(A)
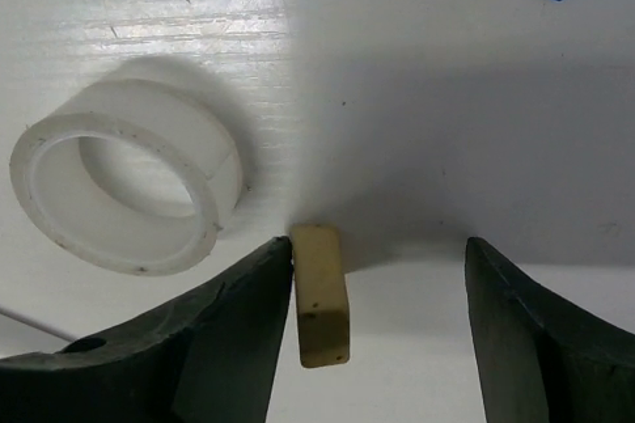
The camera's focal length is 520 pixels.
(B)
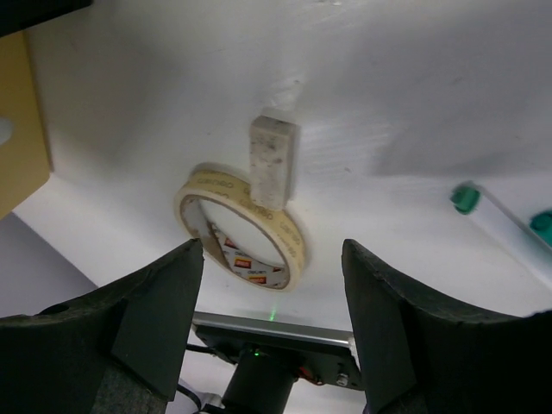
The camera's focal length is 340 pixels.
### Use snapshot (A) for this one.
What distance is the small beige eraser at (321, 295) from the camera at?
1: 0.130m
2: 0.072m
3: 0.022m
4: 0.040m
1

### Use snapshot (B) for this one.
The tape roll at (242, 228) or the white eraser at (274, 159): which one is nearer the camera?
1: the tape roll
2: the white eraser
2

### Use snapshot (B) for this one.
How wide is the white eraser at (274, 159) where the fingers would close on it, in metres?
0.023m

